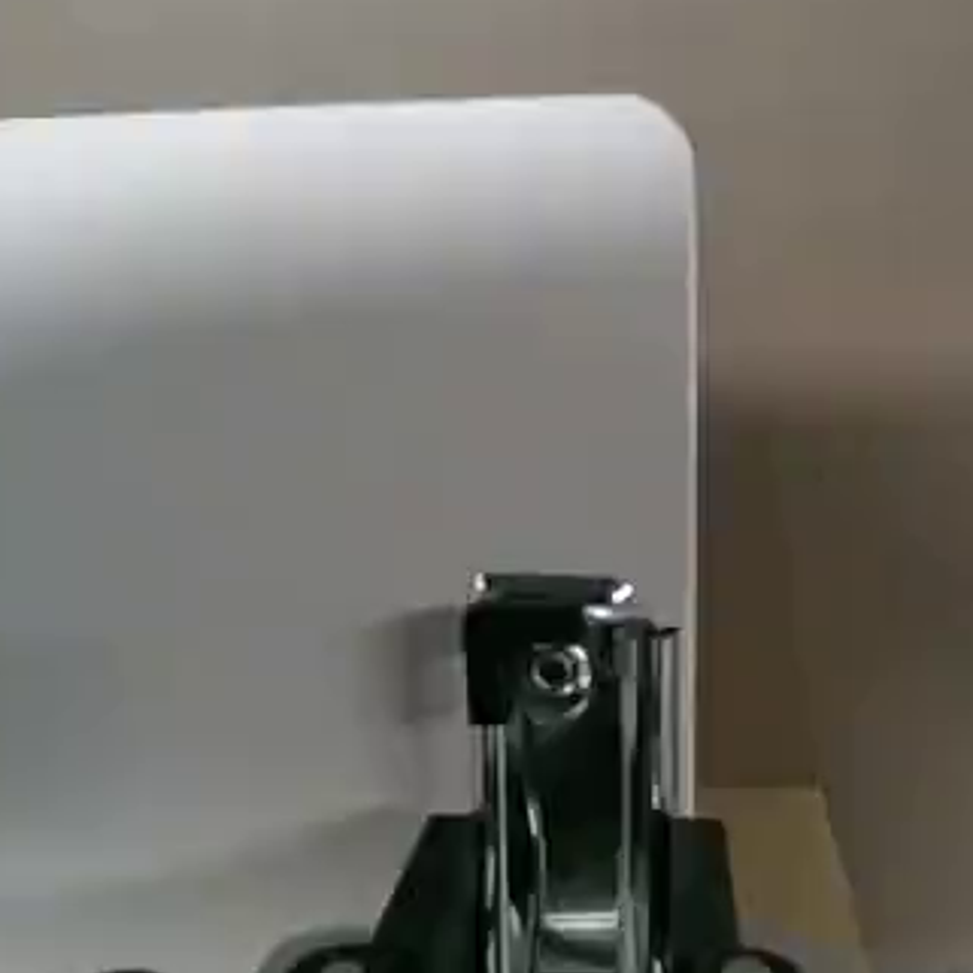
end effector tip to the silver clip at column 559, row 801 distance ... 1.8cm
